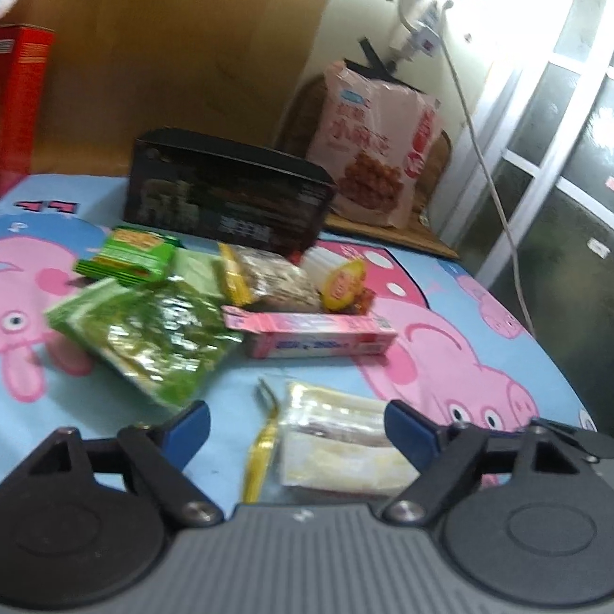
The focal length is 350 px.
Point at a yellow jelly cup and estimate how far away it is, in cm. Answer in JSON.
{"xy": [342, 284], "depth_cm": 26.6}
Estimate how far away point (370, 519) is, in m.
0.056
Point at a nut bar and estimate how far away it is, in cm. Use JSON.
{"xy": [276, 279], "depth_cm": 24.3}
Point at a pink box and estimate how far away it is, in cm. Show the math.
Pixel: (318, 331)
Edges: (307, 357), (310, 313)
Span in pixels = √((310 − 307)² + (357 − 313)²) = 44 px
True span ≈ 2.9 cm
Depth = focal length × true span ÷ span in pixels = 350 × 2.9 ÷ 44 = 23.1 cm
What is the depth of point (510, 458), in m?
0.080
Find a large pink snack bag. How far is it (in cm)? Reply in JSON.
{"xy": [379, 142], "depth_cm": 46.4}
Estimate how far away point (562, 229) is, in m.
0.481
